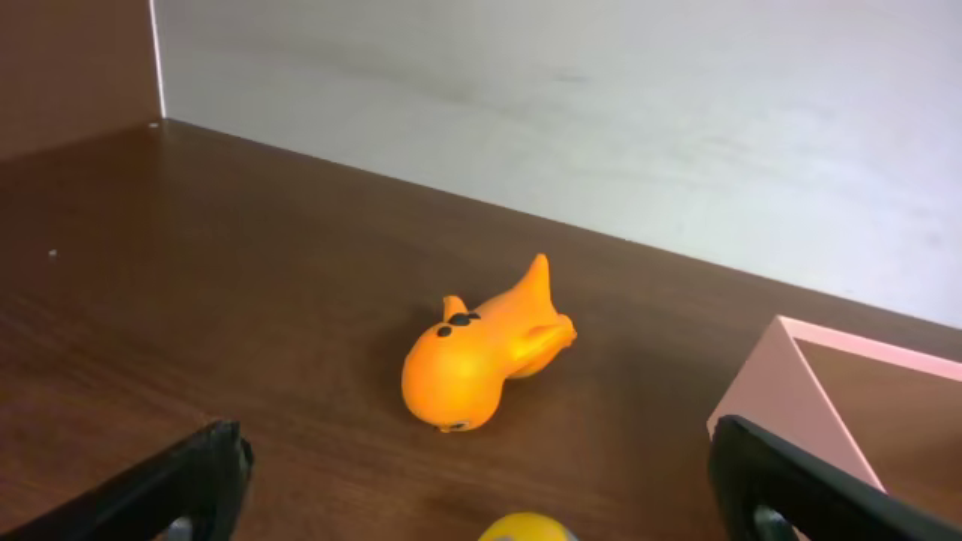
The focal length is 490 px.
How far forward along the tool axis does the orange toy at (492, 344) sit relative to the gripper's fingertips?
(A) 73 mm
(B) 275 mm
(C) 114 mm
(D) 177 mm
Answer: D
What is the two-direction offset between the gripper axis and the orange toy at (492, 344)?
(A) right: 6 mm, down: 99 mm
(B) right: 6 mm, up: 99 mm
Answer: A
